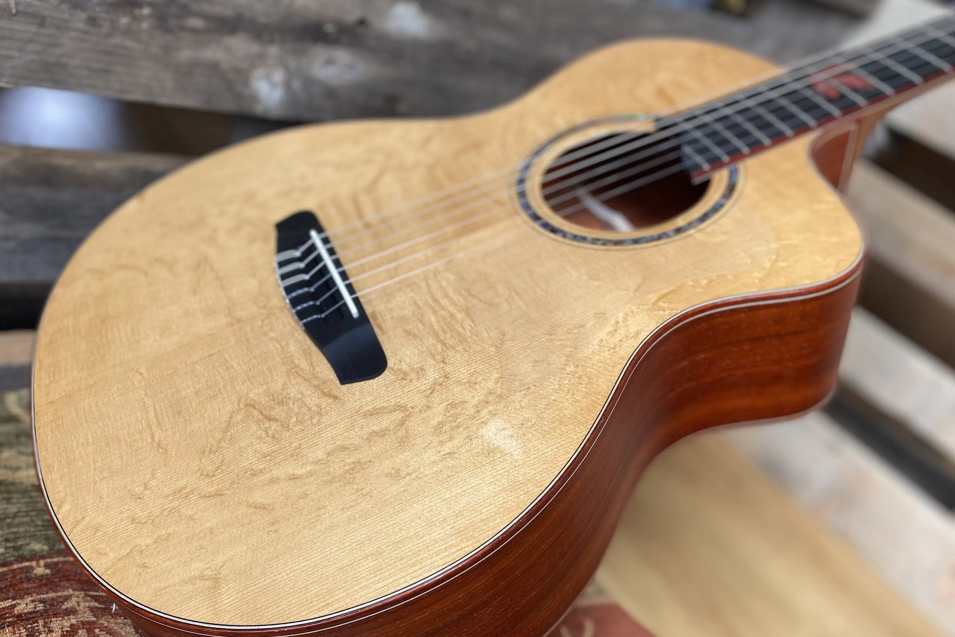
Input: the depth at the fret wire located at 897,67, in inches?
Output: 26 in
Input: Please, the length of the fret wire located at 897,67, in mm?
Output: 46 mm
